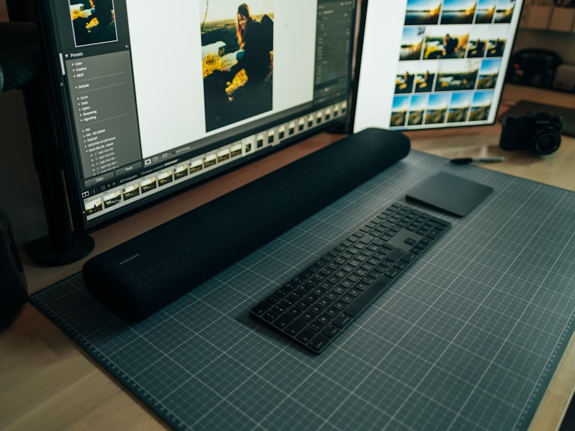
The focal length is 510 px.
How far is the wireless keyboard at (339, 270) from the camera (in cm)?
74.1
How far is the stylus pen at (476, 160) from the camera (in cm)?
112.1
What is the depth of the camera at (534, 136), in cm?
115.0
